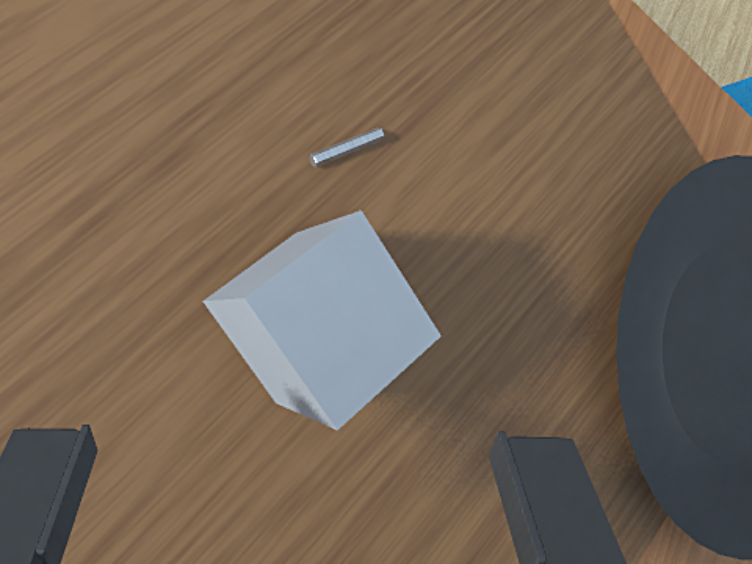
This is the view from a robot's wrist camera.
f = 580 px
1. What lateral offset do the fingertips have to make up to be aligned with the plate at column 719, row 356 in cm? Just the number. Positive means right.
+21.2
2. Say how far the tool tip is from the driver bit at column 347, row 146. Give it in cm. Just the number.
12.8
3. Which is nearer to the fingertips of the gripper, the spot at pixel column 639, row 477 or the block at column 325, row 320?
block at column 325, row 320
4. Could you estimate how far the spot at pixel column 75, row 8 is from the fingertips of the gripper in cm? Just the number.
15.7
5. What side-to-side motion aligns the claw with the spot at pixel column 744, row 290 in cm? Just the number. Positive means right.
+23.2
